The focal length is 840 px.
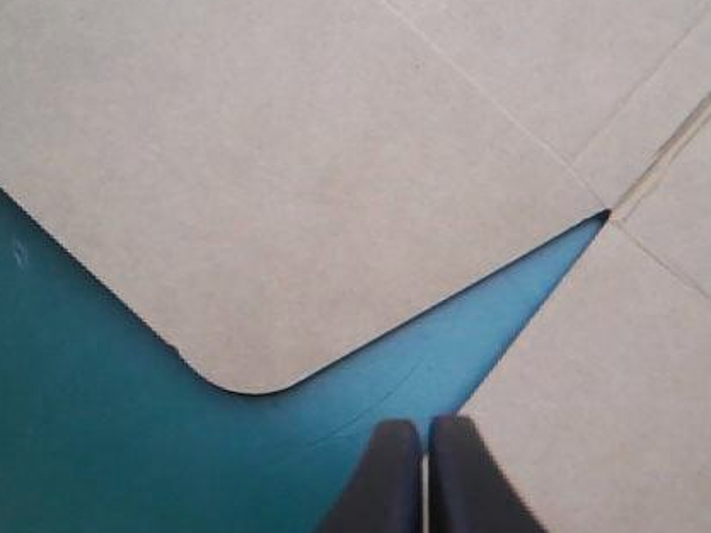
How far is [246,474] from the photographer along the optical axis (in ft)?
0.64

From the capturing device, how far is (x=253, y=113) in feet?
0.69

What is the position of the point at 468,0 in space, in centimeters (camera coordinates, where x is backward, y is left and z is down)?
(-21.8, -2.9, -6.9)

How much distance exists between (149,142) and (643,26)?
13.0 centimetres

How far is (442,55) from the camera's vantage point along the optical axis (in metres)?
0.21

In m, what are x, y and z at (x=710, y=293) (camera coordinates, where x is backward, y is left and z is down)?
(-0.205, -0.088, 0.007)

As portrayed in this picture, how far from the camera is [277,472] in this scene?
7.73 inches

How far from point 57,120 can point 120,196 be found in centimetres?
2.4

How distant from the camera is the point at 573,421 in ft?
0.65

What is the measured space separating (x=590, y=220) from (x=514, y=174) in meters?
0.02

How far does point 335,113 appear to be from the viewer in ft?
0.69

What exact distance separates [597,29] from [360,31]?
2.45 inches

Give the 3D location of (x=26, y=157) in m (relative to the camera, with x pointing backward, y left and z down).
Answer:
(-0.208, 0.078, -0.026)

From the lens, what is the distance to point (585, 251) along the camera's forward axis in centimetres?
20.7

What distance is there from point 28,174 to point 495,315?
0.12 m

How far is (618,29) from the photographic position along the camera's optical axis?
0.714 feet

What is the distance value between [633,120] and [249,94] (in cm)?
9.8

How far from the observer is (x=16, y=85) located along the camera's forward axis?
8.31 inches
